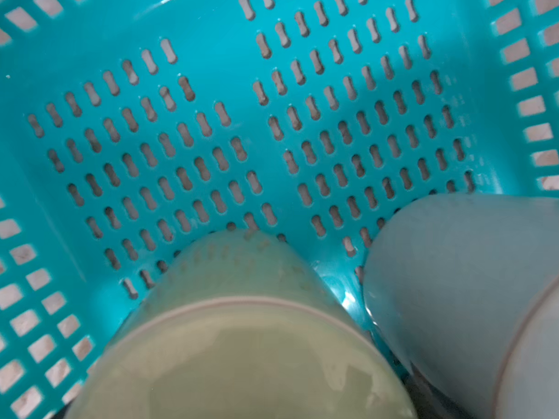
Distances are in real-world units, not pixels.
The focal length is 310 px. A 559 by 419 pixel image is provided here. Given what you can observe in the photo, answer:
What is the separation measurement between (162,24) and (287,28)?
5.3 cm

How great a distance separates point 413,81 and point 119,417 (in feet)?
0.524

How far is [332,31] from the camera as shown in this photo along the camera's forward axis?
14.0 cm

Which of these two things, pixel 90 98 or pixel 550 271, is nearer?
pixel 550 271

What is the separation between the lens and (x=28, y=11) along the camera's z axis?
113 millimetres

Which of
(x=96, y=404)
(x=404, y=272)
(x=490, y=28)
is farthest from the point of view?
(x=490, y=28)

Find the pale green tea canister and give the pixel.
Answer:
(238, 389)

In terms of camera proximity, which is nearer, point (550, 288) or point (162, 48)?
point (550, 288)

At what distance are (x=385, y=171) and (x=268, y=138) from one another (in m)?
0.057

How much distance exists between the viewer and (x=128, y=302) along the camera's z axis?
0.463 ft

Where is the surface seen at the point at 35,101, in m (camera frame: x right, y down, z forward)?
(-0.104, -0.043, 0.126)

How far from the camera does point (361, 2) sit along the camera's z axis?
0.460 ft

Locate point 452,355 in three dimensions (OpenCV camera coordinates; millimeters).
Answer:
(48, 39, 89)

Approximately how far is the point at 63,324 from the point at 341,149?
149 mm

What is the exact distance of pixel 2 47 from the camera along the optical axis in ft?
0.388

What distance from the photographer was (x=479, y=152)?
0.156 meters

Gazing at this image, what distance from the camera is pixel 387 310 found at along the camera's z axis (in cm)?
12.8

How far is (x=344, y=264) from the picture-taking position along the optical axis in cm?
15.3
